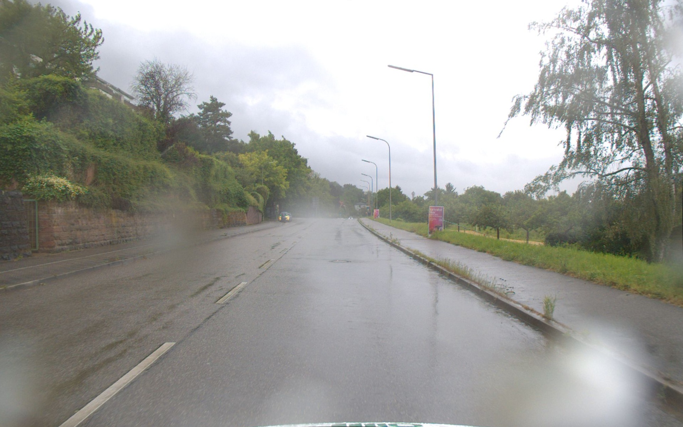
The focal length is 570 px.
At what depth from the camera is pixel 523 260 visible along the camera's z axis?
15.7 metres

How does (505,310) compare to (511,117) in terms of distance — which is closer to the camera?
(505,310)

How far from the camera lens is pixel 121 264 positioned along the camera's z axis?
54.9 feet

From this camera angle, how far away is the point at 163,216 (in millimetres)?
31362

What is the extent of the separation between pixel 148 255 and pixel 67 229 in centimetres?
335

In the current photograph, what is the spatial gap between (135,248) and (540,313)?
18.0 metres

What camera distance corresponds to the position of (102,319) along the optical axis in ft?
27.2

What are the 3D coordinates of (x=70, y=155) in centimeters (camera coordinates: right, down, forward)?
(-1066, -200, 2215)

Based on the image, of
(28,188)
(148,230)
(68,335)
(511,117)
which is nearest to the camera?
(68,335)

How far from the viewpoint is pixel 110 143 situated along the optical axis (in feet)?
86.9

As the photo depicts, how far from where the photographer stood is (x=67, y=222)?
20178mm

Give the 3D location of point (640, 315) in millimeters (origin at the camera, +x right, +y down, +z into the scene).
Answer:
(4005, 1374, 7832)

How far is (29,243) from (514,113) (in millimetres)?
18440

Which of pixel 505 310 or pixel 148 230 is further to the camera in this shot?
pixel 148 230

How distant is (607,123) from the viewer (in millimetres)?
22616

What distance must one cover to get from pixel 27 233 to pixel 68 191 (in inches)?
89.6

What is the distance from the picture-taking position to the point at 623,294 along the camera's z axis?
31.7 feet

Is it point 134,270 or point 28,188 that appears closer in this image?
point 134,270

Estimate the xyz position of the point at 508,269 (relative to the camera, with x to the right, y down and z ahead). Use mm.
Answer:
(3858, 1361, 13704)

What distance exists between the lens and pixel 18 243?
55.5 feet

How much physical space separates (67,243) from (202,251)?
16.2 ft

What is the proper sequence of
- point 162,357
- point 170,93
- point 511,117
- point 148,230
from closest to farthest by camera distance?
1. point 162,357
2. point 511,117
3. point 148,230
4. point 170,93

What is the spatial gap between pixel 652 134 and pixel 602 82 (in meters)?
4.08
